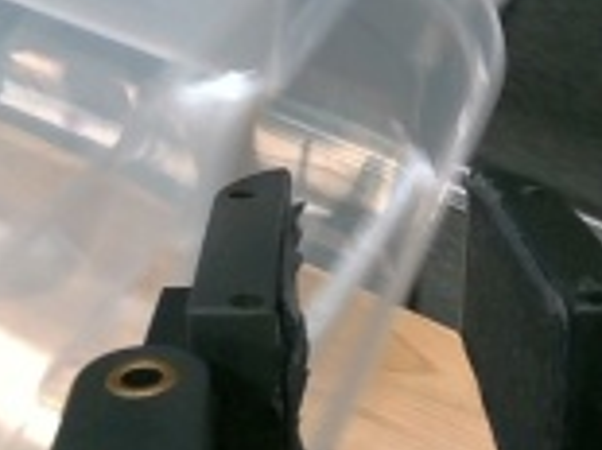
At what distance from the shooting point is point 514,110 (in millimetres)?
1310

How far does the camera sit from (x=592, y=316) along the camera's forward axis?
0.242 feet

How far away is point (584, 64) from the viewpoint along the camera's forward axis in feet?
4.540

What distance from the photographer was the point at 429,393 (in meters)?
0.288

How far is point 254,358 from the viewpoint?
77 millimetres

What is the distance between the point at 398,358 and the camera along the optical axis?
0.296 m

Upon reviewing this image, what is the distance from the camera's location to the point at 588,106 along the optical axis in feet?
4.345

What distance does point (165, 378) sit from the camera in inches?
2.81
